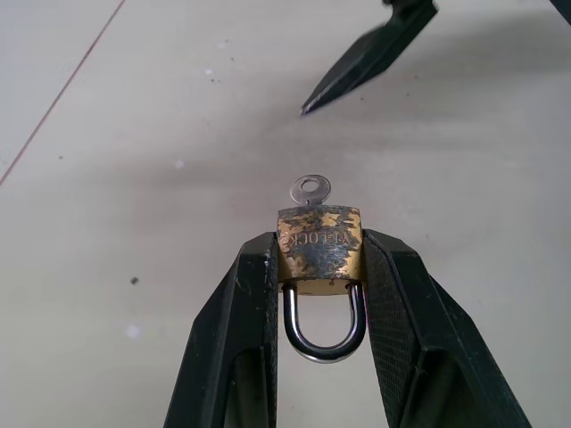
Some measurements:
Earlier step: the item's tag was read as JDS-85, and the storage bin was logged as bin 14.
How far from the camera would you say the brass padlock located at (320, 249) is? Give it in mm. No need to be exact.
About 90 millimetres from the camera.
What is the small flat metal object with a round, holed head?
A key
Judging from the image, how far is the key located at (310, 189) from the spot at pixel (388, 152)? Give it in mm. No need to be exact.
About 100 millimetres apart.
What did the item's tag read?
JDS-85
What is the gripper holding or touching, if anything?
The gripper is holding a worn brass padlock between its two black fingers.
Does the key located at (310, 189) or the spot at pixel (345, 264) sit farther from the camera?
That's the key located at (310, 189).
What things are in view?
A padlock, a key, black gripper fingers, a dark pointed object, a pale surface with a thin red line
